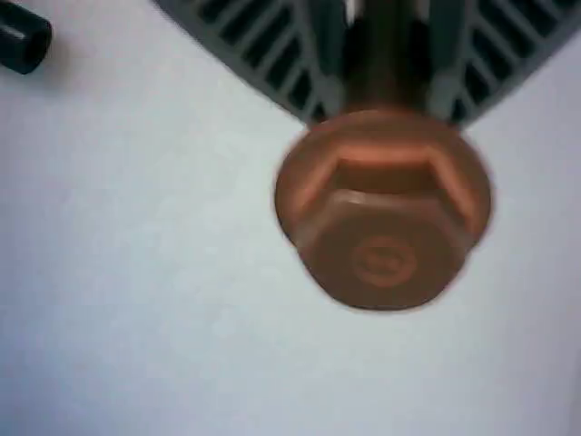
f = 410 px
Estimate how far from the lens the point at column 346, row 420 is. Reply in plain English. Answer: Depth: 28.4 centimetres.
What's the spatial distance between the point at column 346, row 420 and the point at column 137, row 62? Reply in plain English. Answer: That's roughly 28.0 centimetres.
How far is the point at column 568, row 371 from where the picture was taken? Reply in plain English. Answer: It's roughly 28.2 centimetres from the lens.
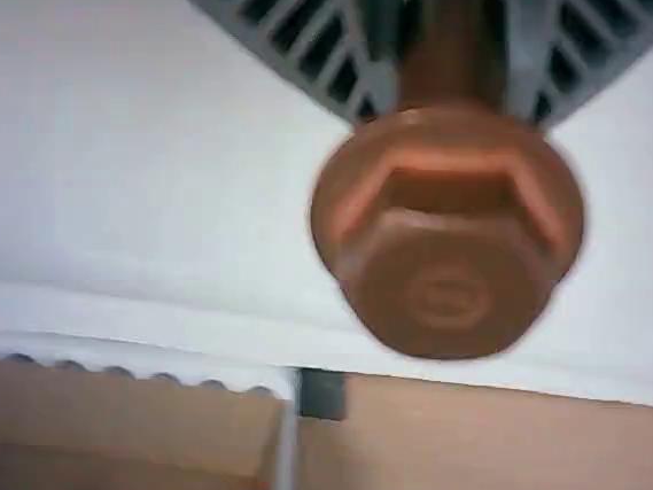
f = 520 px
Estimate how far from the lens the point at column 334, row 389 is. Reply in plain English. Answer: Depth: 28.8 centimetres.
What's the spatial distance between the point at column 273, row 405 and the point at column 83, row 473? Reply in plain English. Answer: That's roughly 10.0 centimetres.
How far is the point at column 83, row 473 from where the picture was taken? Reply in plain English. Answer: It's roughly 26.4 centimetres from the lens.
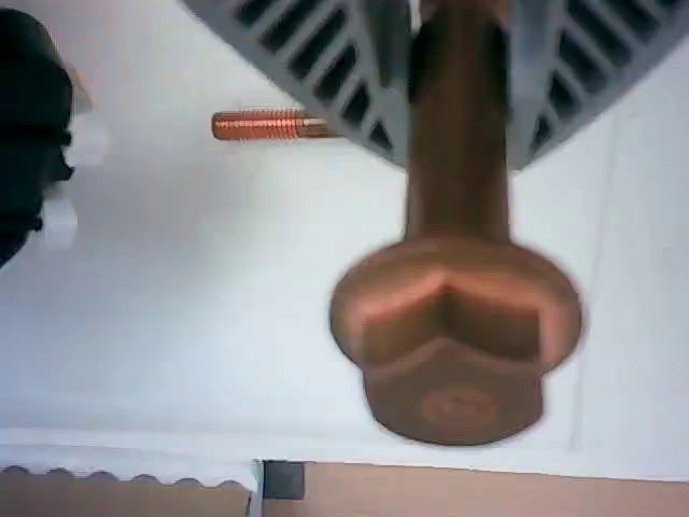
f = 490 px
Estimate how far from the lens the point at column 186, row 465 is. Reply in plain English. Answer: Depth: 27.3 centimetres.
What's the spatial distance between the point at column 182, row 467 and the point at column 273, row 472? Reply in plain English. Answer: That's roughly 5.1 centimetres.
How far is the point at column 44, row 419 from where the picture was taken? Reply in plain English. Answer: It's roughly 27.8 centimetres from the lens.
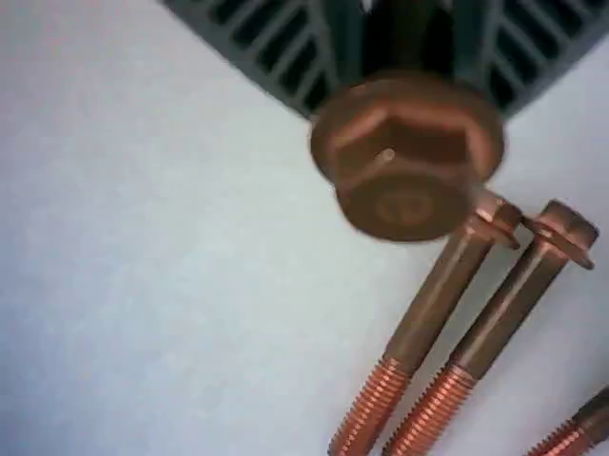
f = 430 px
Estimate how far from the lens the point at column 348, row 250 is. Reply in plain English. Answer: Depth: 23.5 centimetres.
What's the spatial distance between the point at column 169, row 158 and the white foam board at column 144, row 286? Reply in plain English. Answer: That's roughly 7.1 centimetres.
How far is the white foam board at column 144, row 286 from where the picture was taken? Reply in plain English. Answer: It's roughly 23.7 centimetres from the lens.
